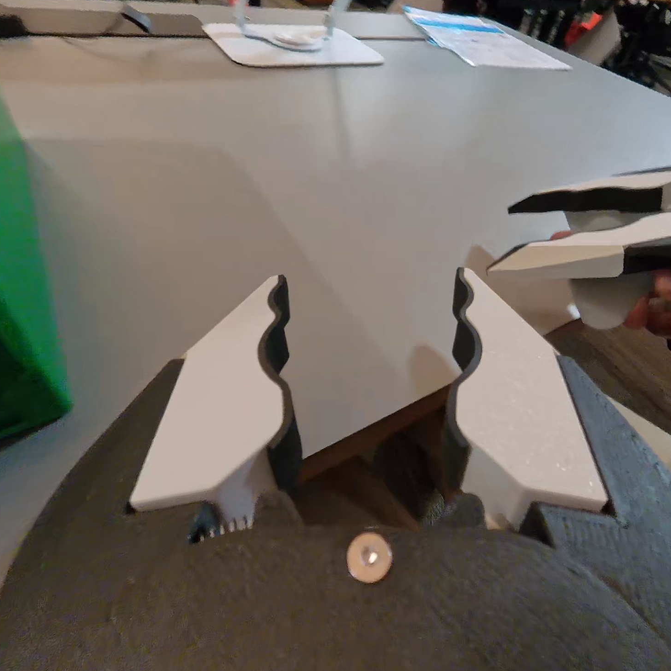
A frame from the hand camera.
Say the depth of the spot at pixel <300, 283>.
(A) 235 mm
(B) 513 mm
A
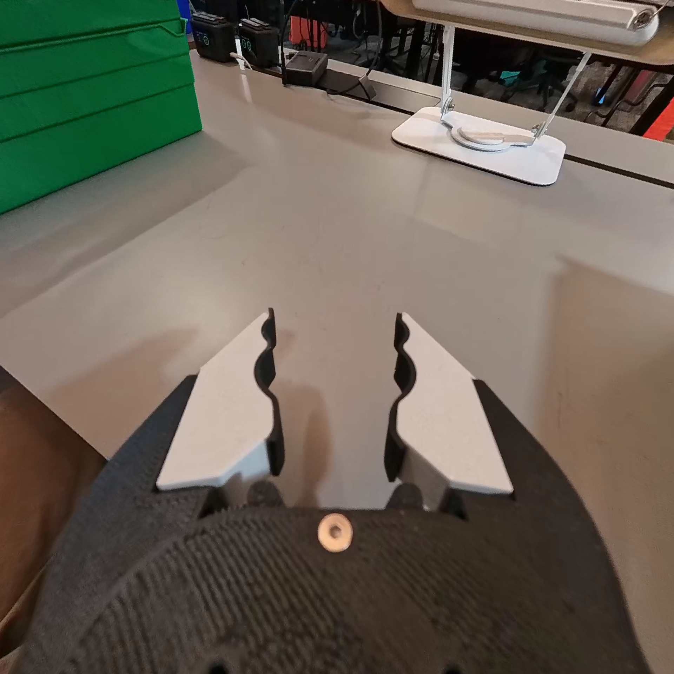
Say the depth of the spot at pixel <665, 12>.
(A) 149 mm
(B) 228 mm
B
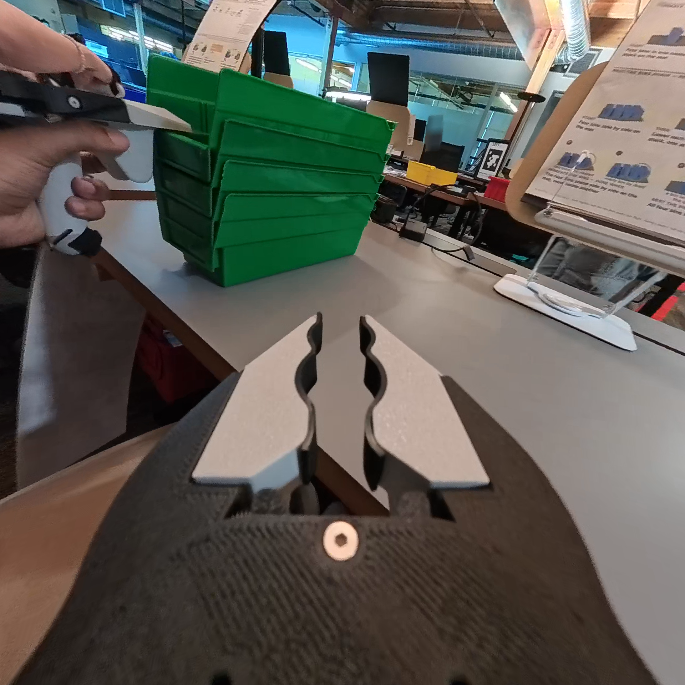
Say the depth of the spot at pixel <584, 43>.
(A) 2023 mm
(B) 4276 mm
B
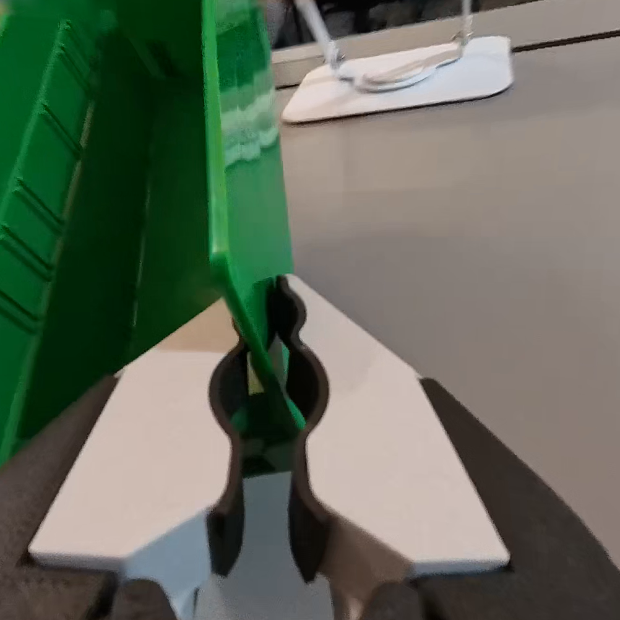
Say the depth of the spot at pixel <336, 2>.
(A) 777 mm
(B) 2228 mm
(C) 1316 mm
B
